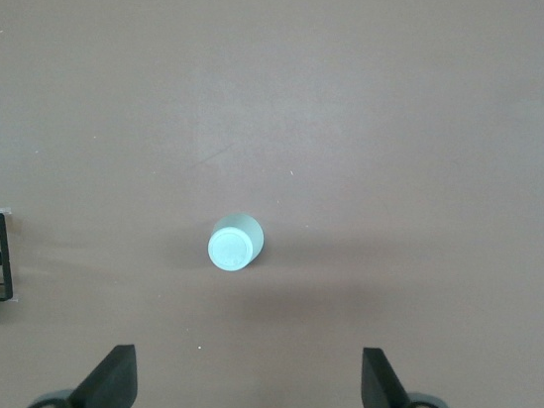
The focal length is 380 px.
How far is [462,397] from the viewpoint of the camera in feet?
1.88

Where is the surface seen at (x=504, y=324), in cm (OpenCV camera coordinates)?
(35.0, 18.1, 56.0)

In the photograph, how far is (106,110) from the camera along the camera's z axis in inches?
21.74

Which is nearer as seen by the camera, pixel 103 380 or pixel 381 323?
pixel 103 380

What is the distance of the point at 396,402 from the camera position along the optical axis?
11.1 cm

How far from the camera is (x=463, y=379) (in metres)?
0.57

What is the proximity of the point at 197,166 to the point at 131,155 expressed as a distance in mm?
97

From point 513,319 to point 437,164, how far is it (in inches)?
10.33

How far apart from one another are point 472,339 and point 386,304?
0.14 metres

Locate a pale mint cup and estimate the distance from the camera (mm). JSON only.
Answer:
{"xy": [235, 244], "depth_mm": 476}

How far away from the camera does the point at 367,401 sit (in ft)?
0.44

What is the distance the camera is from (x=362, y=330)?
22.35 inches

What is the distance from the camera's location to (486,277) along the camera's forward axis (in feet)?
1.82

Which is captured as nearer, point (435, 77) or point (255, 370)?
point (435, 77)

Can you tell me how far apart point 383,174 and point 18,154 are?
53.0 centimetres

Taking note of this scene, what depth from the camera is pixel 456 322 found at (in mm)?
562

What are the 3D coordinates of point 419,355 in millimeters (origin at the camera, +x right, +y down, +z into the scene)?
(224, 230, 568)
